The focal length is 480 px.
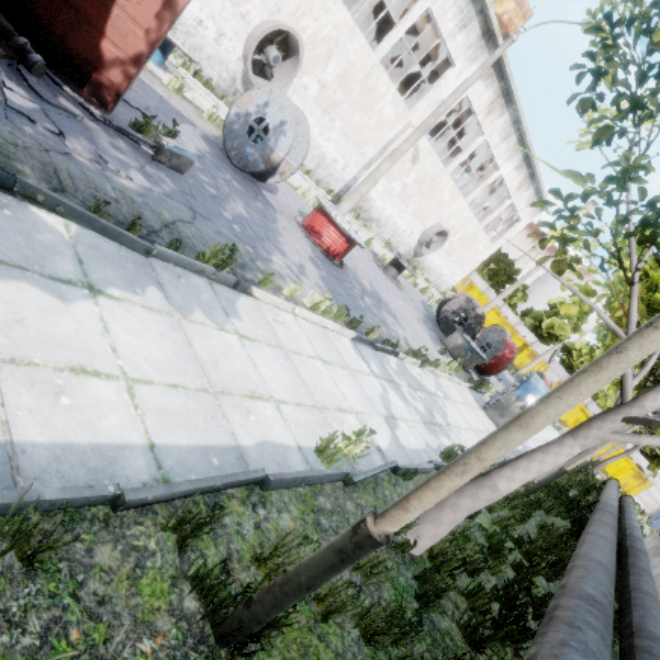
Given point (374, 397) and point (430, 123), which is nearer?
point (374, 397)

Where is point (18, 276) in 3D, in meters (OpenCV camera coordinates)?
(-2.39, -0.40, 3.62)

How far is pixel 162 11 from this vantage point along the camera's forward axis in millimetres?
7083

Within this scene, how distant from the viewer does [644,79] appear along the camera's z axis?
4514 mm

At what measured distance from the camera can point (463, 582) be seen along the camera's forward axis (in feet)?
19.6

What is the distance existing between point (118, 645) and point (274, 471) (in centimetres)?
225

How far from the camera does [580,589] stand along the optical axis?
16.9 feet

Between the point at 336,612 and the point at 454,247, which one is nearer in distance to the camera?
the point at 336,612

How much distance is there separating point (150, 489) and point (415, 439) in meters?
6.23

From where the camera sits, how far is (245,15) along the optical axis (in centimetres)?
1690

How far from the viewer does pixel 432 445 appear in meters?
9.05

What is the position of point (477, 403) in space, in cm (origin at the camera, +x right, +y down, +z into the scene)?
(501, 258, 1677)

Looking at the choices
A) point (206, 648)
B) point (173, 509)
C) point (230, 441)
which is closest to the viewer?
point (206, 648)

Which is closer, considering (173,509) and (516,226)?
(173,509)

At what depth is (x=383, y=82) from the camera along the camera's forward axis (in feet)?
72.1

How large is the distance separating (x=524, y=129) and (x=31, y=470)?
31679 millimetres

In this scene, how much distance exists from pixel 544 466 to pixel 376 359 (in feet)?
17.2

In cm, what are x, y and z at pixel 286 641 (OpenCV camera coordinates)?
(-30, 213, 314)

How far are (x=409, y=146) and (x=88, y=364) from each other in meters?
17.5

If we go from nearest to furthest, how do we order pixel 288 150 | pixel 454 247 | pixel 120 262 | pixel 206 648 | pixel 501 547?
pixel 206 648 → pixel 120 262 → pixel 501 547 → pixel 288 150 → pixel 454 247

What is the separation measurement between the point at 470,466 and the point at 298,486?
279 centimetres

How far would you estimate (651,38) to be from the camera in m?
4.68

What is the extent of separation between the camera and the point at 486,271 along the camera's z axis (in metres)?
64.4
